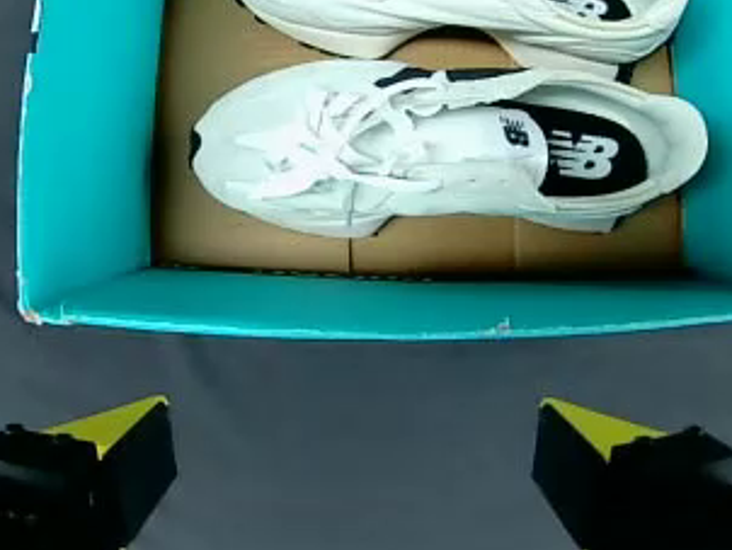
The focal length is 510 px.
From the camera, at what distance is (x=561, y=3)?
279 mm

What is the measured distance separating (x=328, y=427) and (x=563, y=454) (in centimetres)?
27.3

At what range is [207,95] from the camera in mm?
323

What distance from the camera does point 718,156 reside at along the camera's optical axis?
0.281m

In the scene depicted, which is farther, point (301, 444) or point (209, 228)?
point (301, 444)

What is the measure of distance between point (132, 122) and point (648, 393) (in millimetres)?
429

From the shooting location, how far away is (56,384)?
351 mm

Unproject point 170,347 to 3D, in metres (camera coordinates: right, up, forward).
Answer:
(-0.141, -0.055, 0.348)

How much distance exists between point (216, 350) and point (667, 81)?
0.396 metres

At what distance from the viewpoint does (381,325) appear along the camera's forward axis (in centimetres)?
19.5

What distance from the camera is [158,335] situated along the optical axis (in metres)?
0.347

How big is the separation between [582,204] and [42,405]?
422mm

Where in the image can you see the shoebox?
[418, 304]

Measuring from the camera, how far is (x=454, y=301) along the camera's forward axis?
24.4 cm

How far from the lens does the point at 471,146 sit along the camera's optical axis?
0.252 meters

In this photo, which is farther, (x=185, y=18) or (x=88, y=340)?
(x=88, y=340)

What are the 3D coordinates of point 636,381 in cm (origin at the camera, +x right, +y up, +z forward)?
(21.4, -8.9, 36.0)
